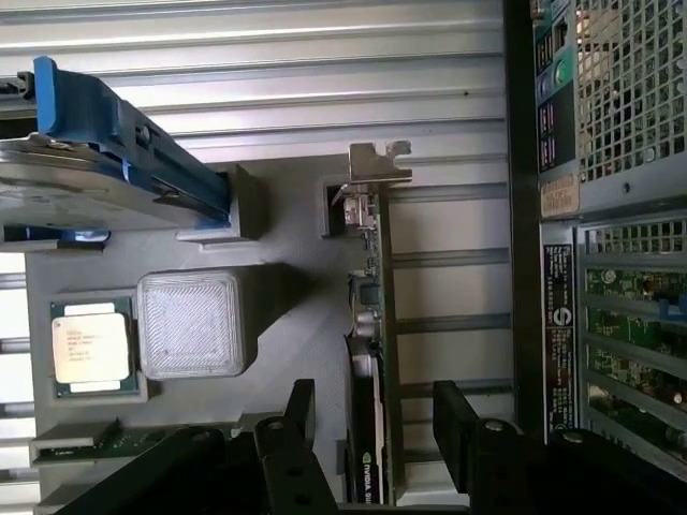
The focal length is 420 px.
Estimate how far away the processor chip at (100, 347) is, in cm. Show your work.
Actual size ≈ 4.1 cm
Opposite edges: (54, 351), (128, 346)
Size in the image = sqrt((128 - 54)^2 + (351 - 346)^2) = 74 px
Distance from the camera = focal length * actual size / size in the image = 420 * 4.1 / 74 = 23.3 cm
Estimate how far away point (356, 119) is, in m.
0.25
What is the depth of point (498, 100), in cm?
25.3
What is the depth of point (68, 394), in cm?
23.7
